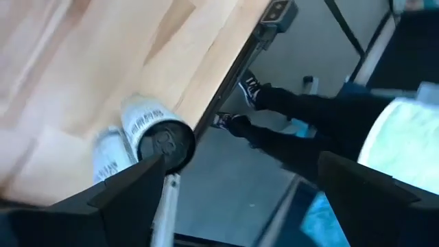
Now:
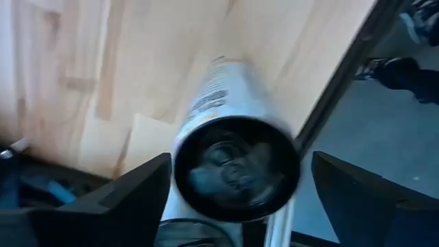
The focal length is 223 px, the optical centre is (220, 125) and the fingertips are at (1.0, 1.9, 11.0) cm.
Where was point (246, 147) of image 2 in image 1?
[172, 134]
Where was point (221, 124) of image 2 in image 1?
[163, 123]
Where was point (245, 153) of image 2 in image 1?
[172, 136]
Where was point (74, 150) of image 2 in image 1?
out of view
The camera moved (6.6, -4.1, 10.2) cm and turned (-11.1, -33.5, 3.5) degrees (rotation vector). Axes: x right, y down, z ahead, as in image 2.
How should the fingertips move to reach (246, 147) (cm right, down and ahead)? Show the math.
Match in image 1: (172, 134)
Lens distortion: small
Corrected for the turn = (172, 134) rotated by (11.1, 33.5, -3.5) degrees = (307, 87)
Shift in x = 307 - 246 = 61 px
Pixels from centre = 307 - 220 = 87 px
Depth = (focal length × move right - pixels from centre × move ahead) / shift = (223 × 6.6 - 87 × 10.2) / 61 = (1471.8 - 887.4) / 61 = 584.4 / 61 = 9.6 cm
Right of the camera = (x - centre x) × depth / focal length = (246 - 220) × 9.6 / 223 = 1.1 cm
Down from the camera = (y - centre y) × depth / focal length = (147 - 125) × 9.6 / 223 = 0.9 cm
Offset = (right, down, depth) - fingertips = (1.1, 0.9, 9.6) - (1.0, 1.9, 11.0) = (0.1, -1.0, -1.4) cm
Between the fingers? maybe
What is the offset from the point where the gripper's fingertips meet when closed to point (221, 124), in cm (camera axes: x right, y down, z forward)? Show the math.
Match in image 1: (163, 123)
Lens distortion: small
Corrected for the turn = (163, 123) rotated by (11.1, 33.5, -3.5) degrees = (297, 77)
Shift in x = 297 - 221 = 76 px
Pixels from centre = 297 - 220 = 77 px
Depth = (focal length × move right - pixels from centre × move ahead) / shift = (223 × 6.6 - 77 × 10.2) / 76 = (1471.8 - 785.4) / 76 = 686.4 / 76 = 9.0 cm
Right of the camera = (x - centre x) × depth / focal length = (221 - 220) × 9.0 / 223 = 0.0 cm
Down from the camera = (y - centre y) × depth / focal length = (124 - 125) × 9.0 / 223 = 0.0 cm
Offset = (right, down, depth) - fingertips = (0.0, 0.0, 9.0) - (1.0, 1.9, 11.0) = (-1.0, -1.9, -2.0) cm
Between the fingers? no
